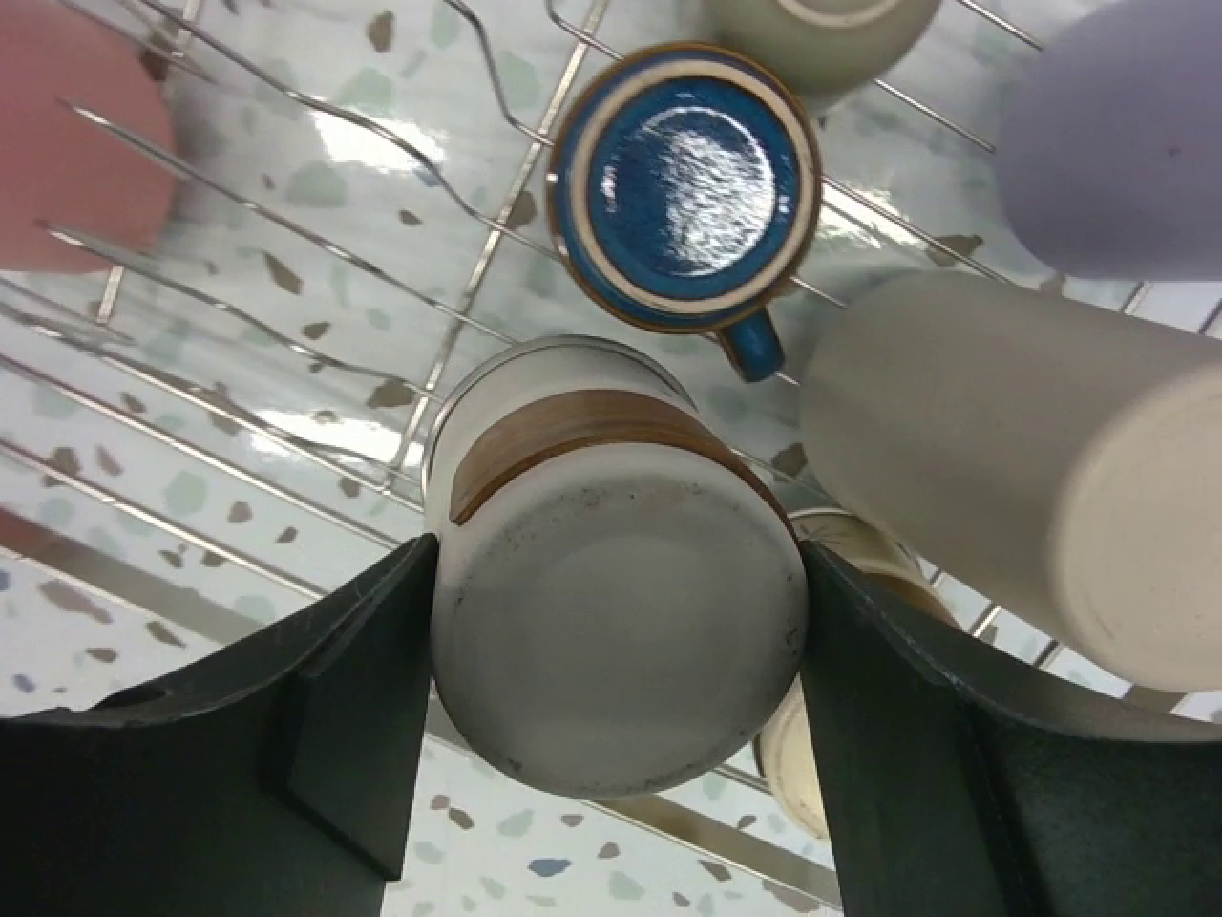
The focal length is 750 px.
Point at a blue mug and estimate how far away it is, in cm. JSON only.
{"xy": [684, 176], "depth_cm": 15.4}
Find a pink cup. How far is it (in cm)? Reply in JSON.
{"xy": [73, 134], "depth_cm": 19.0}
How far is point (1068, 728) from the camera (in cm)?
5.5
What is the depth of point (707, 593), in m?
0.122
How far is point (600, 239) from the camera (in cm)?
15.6
